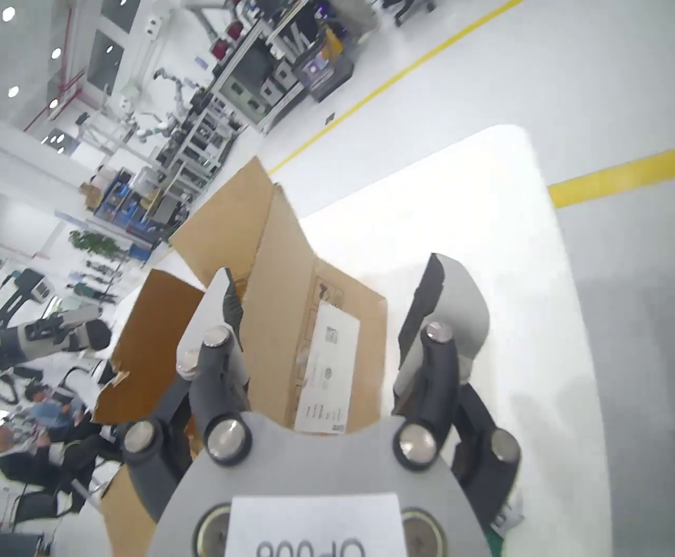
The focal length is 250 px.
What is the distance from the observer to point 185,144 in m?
4.365

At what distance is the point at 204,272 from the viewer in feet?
1.447

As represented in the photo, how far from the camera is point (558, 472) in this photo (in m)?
0.189

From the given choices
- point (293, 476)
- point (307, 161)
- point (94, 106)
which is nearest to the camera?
point (293, 476)

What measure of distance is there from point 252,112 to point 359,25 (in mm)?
1718

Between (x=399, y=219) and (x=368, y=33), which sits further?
(x=368, y=33)

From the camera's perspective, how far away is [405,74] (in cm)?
178.2

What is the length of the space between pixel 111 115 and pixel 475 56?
21.157ft

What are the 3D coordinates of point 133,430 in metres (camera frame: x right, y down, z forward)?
(-0.057, 0.047, 0.071)

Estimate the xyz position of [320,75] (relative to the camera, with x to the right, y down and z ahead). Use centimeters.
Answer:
(-7.3, -201.2, 251.0)

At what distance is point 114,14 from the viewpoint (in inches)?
155.93

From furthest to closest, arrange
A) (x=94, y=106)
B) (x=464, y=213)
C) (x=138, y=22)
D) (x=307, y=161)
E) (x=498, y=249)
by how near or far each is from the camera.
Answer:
(x=94, y=106) → (x=138, y=22) → (x=307, y=161) → (x=464, y=213) → (x=498, y=249)

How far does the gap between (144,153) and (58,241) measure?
2442 millimetres

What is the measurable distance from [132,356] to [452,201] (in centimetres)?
55.3

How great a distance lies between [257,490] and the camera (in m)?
0.050

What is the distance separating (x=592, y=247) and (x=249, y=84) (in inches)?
152.15

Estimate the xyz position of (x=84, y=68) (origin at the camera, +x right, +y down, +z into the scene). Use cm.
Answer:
(-488.5, -407.8, 451.5)

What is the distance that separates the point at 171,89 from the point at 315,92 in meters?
4.209

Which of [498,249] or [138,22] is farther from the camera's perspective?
[138,22]

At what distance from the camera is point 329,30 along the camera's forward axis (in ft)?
7.514

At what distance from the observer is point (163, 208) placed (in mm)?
4860

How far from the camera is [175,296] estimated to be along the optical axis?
0.464 metres

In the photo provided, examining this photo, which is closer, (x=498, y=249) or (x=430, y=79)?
(x=498, y=249)
